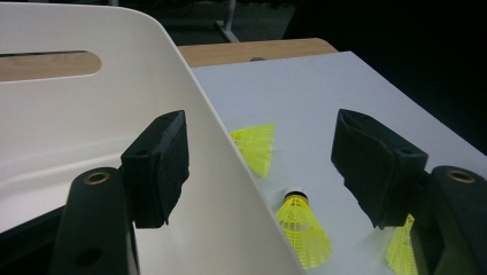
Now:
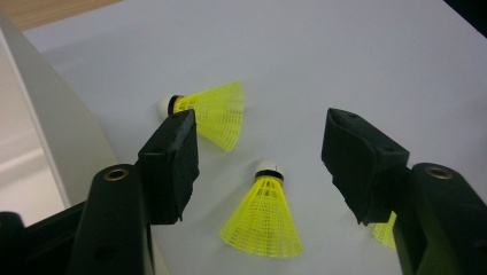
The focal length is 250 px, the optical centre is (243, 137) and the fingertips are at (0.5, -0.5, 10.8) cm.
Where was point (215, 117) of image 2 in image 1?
[254, 150]
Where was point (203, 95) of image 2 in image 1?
[245, 132]
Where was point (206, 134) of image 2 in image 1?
[246, 163]
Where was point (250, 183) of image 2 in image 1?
[281, 203]
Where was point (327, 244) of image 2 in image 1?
[348, 265]
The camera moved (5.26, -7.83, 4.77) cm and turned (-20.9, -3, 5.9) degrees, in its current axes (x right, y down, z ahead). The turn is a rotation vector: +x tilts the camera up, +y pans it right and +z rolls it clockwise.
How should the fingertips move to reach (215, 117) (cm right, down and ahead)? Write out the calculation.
Match in image 1: (254, 150)
Lens distortion: small
Without the rotation = (254, 150) rotated by (20.9, 3, -5.9) degrees = (265, 54)
Disparity in y = 54 − 117 = -63 px
Pixels from centre = 54 − 137 = -83 px
Depth = (focal length × move down − pixels from centre × move ahead) / disparity = (250 × (-7.83) − (-83) × 4.77) / (-63) = (-1957.5 − (-395.91)) / (-63) = -1561.59 / (-63) = 24.8 cm
Right of the camera = (x − centre x) × depth / focal length = (215 − 243) × 24.8 / 250 = -2.8 cm
Down from the camera = (y − centre y) × depth / focal length = (117 − 137) × 24.8 / 250 = -2.0 cm
From the fingertips = (right, down, depth) − fingertips = (-2.8, -2.0, 24.8) − (0.5, -0.5, 10.8) = (-3.3, -1.5, 14.0) cm
Between the fingers? no
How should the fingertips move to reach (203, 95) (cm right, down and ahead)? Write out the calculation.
Match in image 1: (245, 132)
Lens distortion: small
Without the rotation = (245, 132) rotated by (20.9, 3, -5.9) degrees = (253, 35)
Disparity in y = 35 − 95 = -60 px
Pixels from centre = 35 − 137 = -102 px
Depth = (focal length × move down − pixels from centre × move ahead) / disparity = (250 × (-7.83) − (-102) × 4.77) / (-60) = (-1957.5 − (-486.54)) / (-60) = -1470.96 / (-60) = 24.5 cm
Right of the camera = (x − centre x) × depth / focal length = (203 − 243) × 24.5 / 250 = -3.9 cm
Down from the camera = (y − centre y) × depth / focal length = (95 − 137) × 24.5 / 250 = -4.1 cm
From the fingertips = (right, down, depth) − fingertips = (-3.9, -4.1, 24.5) − (0.5, -0.5, 10.8) = (-4.4, -3.6, 13.7) cm
Between the fingers? no
